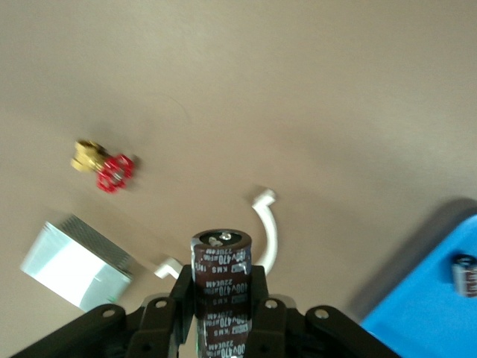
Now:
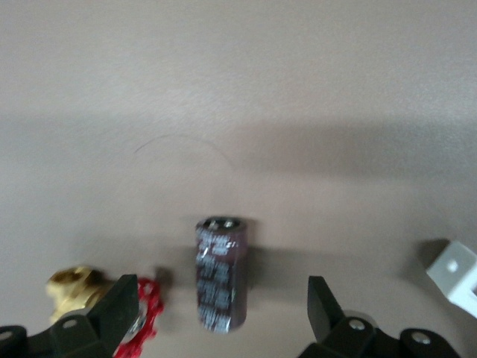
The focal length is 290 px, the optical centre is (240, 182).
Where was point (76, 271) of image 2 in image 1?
[91, 143]
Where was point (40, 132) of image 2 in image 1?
[95, 64]
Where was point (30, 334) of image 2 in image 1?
[49, 169]
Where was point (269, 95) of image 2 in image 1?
[216, 96]
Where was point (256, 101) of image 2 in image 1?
[210, 96]
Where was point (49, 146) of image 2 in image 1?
[97, 74]
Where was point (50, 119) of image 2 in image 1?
[103, 60]
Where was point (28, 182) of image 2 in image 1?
[78, 87]
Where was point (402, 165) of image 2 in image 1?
[262, 150]
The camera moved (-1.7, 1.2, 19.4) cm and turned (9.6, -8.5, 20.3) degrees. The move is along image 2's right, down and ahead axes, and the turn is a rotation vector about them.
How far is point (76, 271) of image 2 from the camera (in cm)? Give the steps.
Same point in image 1: (91, 143)
Lens distortion: small
With the camera's turn undone = (91, 143) rotated by (-9.6, 8.5, -20.3) degrees = (145, 236)
Parallax in x = 145 - 76 = 69 px
Pixels from centre = 145 - 240 = -95 px
Depth = (focal length * move right - pixels from centre * move ahead) / parallax = (290 * (-1.7) - (-95) * 19.4) / 69 = (-493 - (-1843)) / 69 = 1350 / 69 = 19.6 cm
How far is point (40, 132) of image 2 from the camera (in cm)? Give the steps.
Same point in image 1: (95, 64)
Lens distortion: small
With the camera's turn undone = (95, 64) rotated by (-9.6, 8.5, -20.3) degrees = (129, 166)
Parallax in x = 129 - 40 = 89 px
Pixels from centre = 129 - 240 = -111 px
Depth = (focal length * move right - pixels from centre * move ahead) / parallax = (290 * (-1.7) - (-111) * 19.4) / 89 = (-493 - (-2153.4)) / 89 = 1660.4 / 89 = 18.7 cm
